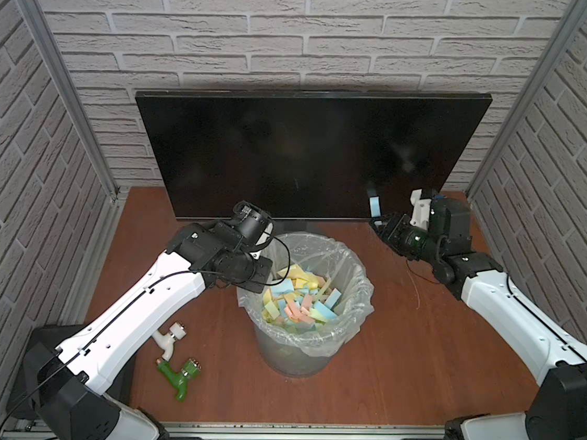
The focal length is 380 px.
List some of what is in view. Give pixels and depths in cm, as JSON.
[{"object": "white plastic faucet", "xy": [164, 341], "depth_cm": 89.6}, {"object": "black flat monitor", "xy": [307, 155], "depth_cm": 97.7}]
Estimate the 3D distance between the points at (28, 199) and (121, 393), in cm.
47.1
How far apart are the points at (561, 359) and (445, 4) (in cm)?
75.5
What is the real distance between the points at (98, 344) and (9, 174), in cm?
54.6
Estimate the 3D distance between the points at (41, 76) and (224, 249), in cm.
72.4
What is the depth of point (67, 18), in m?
0.855
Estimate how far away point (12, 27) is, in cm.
78.9
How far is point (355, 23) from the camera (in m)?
0.863
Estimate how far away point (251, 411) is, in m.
0.817
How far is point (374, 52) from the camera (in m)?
0.913
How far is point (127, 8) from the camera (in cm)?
83.7
